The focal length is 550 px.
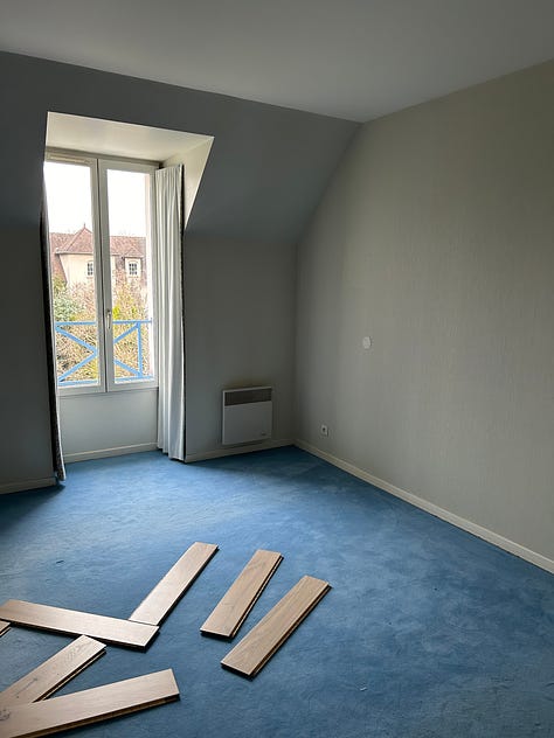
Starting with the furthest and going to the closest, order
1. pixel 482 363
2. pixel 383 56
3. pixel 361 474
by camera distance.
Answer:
1. pixel 361 474
2. pixel 482 363
3. pixel 383 56

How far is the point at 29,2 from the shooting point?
2.21 meters

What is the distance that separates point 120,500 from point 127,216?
2.31m

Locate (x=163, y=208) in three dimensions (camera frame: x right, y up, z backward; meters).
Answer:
(-0.92, 1.30, -4.43)

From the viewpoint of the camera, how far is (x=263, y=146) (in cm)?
388

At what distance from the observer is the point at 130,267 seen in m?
4.62

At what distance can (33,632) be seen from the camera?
2.43 meters

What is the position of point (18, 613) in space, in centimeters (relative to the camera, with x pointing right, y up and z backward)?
(-119, -112, -251)

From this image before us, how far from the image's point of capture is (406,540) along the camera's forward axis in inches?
130

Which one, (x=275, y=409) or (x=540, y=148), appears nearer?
(x=540, y=148)

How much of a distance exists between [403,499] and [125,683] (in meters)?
2.32

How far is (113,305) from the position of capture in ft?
15.1

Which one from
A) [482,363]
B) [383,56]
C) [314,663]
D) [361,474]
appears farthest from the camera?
[361,474]

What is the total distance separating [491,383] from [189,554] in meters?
1.99

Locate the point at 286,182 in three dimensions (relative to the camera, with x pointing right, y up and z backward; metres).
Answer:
(0.08, 1.45, -4.25)

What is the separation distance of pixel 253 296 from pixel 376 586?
2.69m

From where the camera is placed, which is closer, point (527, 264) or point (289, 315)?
point (527, 264)

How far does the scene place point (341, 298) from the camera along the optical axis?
4.38m

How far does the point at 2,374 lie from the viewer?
3809mm

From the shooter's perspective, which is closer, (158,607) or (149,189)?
(158,607)

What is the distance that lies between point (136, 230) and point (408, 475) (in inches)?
116

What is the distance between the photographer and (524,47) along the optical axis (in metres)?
2.59

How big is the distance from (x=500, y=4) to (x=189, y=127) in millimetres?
2008
